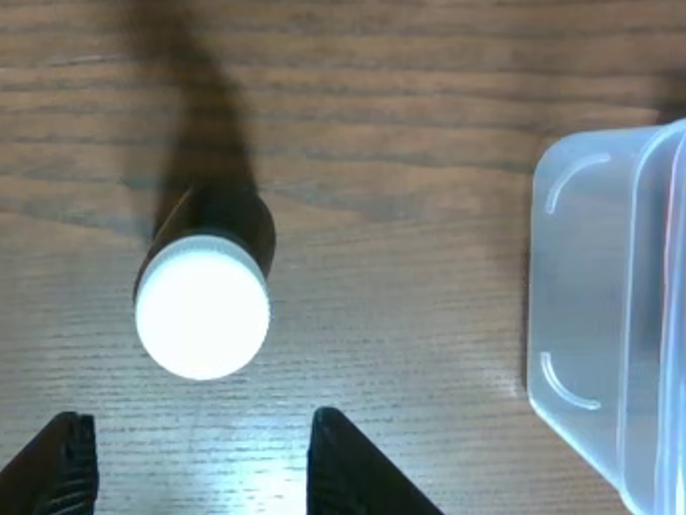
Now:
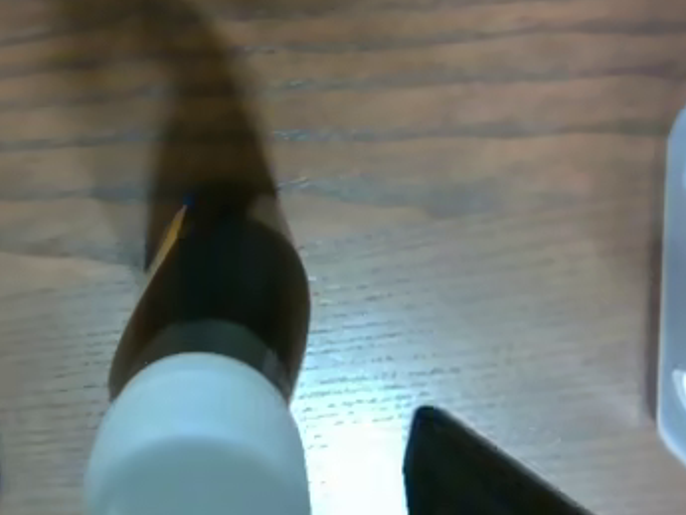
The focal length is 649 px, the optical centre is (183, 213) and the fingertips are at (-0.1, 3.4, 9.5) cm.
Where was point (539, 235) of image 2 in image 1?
[445, 240]
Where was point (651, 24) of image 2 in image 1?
[521, 95]
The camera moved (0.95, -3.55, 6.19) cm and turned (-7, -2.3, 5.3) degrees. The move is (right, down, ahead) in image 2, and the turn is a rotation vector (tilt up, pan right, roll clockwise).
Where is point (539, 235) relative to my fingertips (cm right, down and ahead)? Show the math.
In image 1: (445, 240)
Lens distortion: small
Without the rotation = (445, 240) rotated by (7, 2.3, -5.3) degrees = (475, 134)
Disparity in y = 134 − 235 = -101 px
Pixels from centre = 134 − 213 = -79 px
Depth = (focal length × move down − pixels from centre × move ahead) / disparity = (649 × (-3.55) − (-79) × 6.19) / (-101) = (-2303.95 − (-489.01)) / (-101) = -1814.94 / (-101) = 18.0 cm
Right of the camera = (x − centre x) × depth / focal length = (539 − 183) × 18.0 / 649 = 9.9 cm
Down from the camera = (y − centre y) × depth / focal length = (235 − 213) × 18.0 / 649 = 0.6 cm
From the fingertips = (right, down, depth) − fingertips = (9.9, 0.6, 18.0) − (-0.1, 3.4, 9.5) = (10.0, -2.8, 8.5) cm
Between the fingers? no
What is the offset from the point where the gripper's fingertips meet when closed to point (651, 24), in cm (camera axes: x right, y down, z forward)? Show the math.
In image 1: (521, 95)
Lens distortion: small
Without the rotation = (521, 95) rotated by (7, 2.3, -5.3) degrees = (550, -27)
Disparity in x = 550 − 651 = -101 px
Pixels from centre = 550 − 183 = 367 px
Depth = (focal length × move right − pixels from centre × move ahead) / disparity = (649 × 0.95 − 367 × 6.19) / (-101) = (616.55 − 2271.73) / (-101) = -1655.18 / (-101) = 16.4 cm
Right of the camera ≈ 12.0 cm
Down from the camera ≈ -4.8 cm
From the fingertips = (right, down, depth) − fingertips = (12.0, -4.8, 16.4) − (-0.1, 3.4, 9.5) = (12.1, -8.2, 6.9) cm
Between the fingers? no
